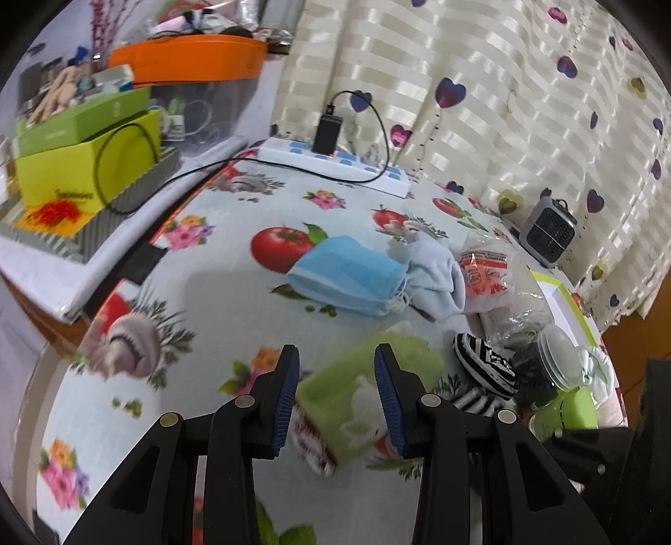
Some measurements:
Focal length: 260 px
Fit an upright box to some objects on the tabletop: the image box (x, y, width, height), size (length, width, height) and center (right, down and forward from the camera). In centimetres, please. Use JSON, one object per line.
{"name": "blue face mask", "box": [287, 236, 120, 80], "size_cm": [9.2, 5.4, 3.9], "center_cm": [1.4, 0.5, 21.4]}

